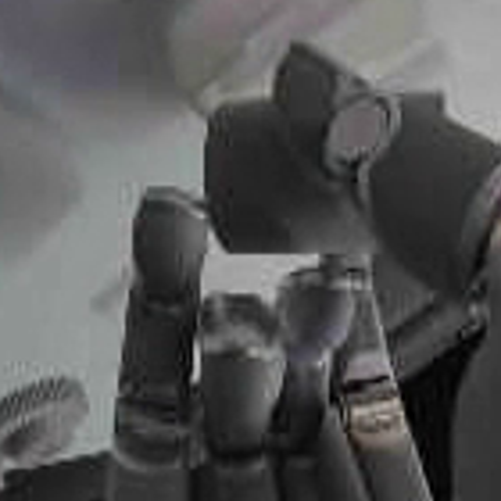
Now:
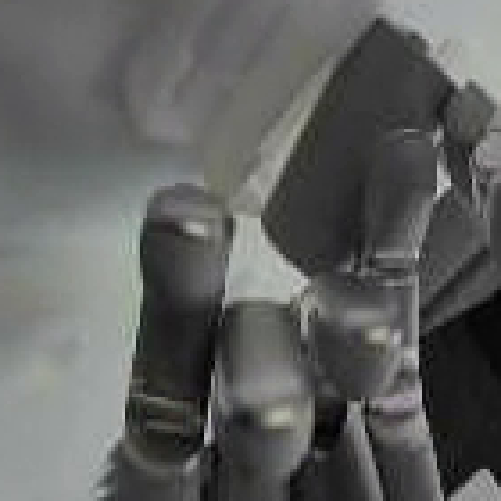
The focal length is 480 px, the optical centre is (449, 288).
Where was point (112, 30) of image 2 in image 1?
out of view
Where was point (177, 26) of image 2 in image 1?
out of view
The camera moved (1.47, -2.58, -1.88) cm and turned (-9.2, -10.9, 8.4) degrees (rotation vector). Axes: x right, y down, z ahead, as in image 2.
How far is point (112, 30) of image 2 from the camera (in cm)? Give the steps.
Match in image 1: out of view, so can't triangulate
Depth by eye ≈ 7.9 cm
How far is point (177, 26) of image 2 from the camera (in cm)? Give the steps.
Match in image 1: out of view, so can't triangulate
Depth by eye ≈ 8.7 cm
